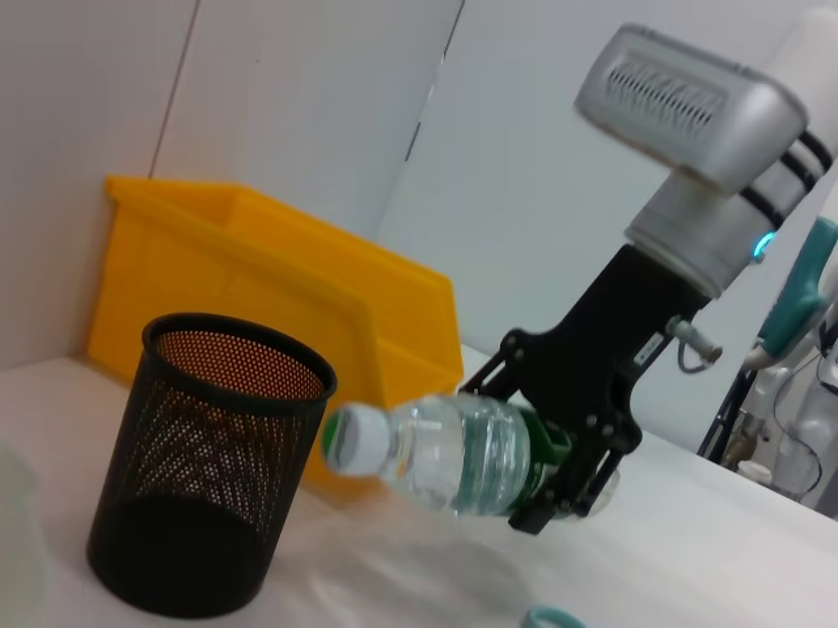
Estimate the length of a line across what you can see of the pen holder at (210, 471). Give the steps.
True span ≈ 7.6 cm
Edges: (115, 445), (295, 492)
Span in the image = sqrt((295 - 115)^2 + (492 - 445)^2) = 186 px
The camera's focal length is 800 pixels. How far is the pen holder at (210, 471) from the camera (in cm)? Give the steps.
Distance from the camera = focal length * true span / span in the image = 800 * 7.6 / 186 = 32.7 cm
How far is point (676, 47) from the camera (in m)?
0.341
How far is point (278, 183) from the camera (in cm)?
66.2
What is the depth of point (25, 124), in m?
0.413
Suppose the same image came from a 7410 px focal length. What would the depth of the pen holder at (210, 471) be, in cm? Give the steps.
Distance from the camera = focal length * true span / span in the image = 7410 * 7.6 / 186 = 302.8 cm
